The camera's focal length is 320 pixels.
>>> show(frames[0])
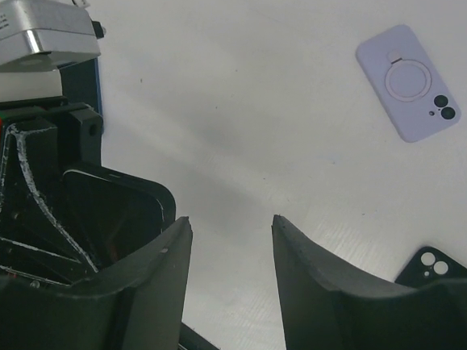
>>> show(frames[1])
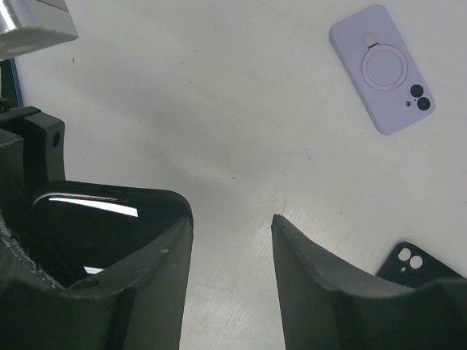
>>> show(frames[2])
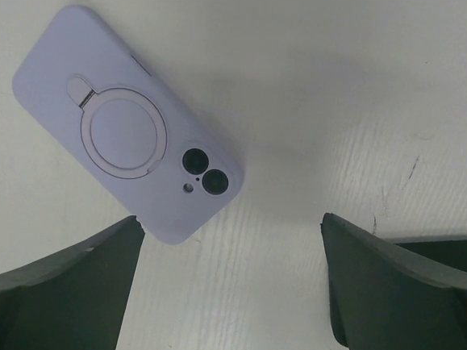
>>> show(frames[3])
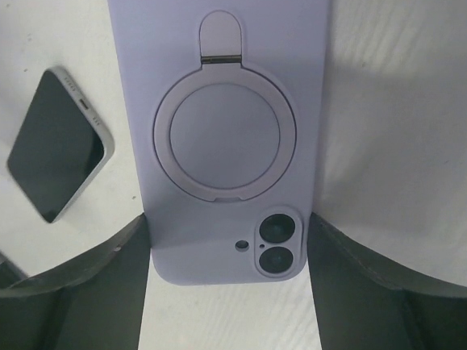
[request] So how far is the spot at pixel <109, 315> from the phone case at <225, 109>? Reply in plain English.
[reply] I get 7.8 centimeters.
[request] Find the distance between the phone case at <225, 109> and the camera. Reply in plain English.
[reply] I'd say 11.7 centimeters.
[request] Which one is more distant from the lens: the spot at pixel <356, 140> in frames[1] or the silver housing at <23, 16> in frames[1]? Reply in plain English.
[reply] Probably the spot at pixel <356, 140> in frames[1].
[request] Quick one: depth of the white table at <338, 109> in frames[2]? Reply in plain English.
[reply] Roughly 18.5 centimeters.
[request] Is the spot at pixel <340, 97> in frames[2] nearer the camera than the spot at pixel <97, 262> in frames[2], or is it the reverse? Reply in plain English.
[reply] The nearer one is the spot at pixel <97, 262> in frames[2].
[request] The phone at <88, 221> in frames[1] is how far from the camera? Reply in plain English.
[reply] 14.2 centimeters, roughly.
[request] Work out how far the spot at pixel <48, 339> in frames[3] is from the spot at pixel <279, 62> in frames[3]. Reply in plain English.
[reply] 10.2 centimeters or so.
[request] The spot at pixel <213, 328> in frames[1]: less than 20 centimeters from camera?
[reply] No.
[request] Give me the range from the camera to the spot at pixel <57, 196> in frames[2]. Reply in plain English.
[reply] 22.7 centimeters, roughly.
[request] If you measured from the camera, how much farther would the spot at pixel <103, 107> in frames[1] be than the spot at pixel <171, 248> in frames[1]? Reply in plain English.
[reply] Roughly 28.7 centimeters farther from the camera.
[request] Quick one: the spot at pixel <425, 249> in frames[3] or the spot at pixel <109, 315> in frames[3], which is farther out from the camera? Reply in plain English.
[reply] the spot at pixel <425, 249> in frames[3]
